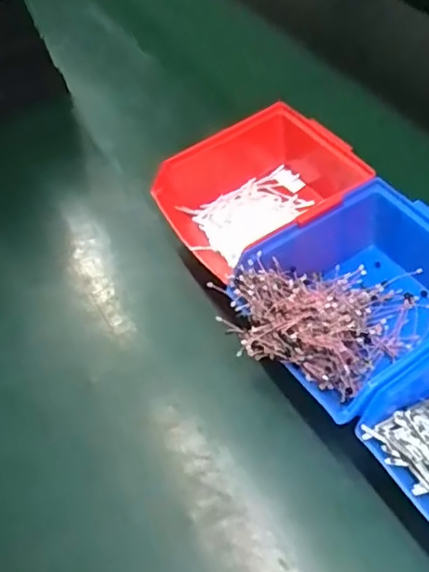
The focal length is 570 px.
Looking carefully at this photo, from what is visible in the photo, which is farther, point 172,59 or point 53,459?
point 172,59

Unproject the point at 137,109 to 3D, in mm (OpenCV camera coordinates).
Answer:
(-84, -194, 617)

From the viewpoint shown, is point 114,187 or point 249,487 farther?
point 114,187

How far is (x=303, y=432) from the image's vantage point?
0.366 m

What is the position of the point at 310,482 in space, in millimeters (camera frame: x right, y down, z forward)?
(57, 115, 346)

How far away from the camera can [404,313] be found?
392 mm

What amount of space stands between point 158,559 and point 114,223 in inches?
10.46

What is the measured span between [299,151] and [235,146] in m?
0.068

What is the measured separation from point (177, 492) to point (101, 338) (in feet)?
0.413

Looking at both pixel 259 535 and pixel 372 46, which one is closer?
pixel 259 535

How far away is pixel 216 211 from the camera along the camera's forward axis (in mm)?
474

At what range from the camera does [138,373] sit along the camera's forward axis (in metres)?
0.400

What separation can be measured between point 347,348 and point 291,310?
0.135 ft

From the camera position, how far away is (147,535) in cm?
34.3

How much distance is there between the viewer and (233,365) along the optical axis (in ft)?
1.270

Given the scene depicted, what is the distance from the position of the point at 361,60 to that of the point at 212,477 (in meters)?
0.733

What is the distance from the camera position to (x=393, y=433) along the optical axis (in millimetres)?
321

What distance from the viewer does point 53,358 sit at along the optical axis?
16.56 inches

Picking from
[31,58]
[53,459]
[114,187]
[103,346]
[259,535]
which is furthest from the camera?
[31,58]

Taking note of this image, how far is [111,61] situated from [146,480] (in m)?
0.466

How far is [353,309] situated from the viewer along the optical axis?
36.8cm

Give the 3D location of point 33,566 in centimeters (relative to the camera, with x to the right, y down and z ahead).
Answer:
(-10.1, 15.7, 34.6)

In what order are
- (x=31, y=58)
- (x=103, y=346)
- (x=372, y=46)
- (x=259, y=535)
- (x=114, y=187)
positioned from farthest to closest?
(x=372, y=46) > (x=31, y=58) > (x=114, y=187) > (x=103, y=346) > (x=259, y=535)
